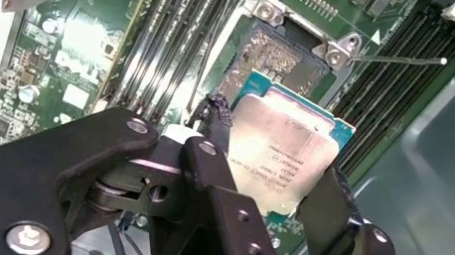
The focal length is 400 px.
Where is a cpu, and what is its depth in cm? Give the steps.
Position in the image: (286, 155)
Edge pixels: (233, 125), (320, 177)
Apparent size = sqrt((320 - 233)^2 + (177 - 125)^2) = 101 px
Physical size ≈ 4.1 cm
Depth = focal length * physical size / apparent size = 400 * 4.1 / 101 = 16.2 cm
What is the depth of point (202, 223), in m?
0.090
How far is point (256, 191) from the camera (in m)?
0.159
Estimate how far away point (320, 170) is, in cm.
15.6
